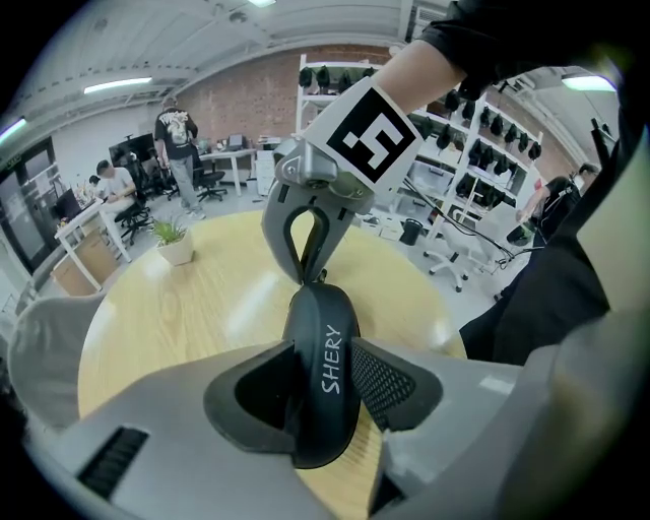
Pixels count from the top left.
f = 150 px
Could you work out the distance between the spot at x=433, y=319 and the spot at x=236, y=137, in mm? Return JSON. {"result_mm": 3474}
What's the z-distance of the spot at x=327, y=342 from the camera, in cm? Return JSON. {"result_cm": 11.0}
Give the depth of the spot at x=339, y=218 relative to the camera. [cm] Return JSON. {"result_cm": 14.2}
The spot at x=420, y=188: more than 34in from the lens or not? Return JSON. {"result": true}
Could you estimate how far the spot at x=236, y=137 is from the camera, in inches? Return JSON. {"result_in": 82.0}
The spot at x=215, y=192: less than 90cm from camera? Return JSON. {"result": false}
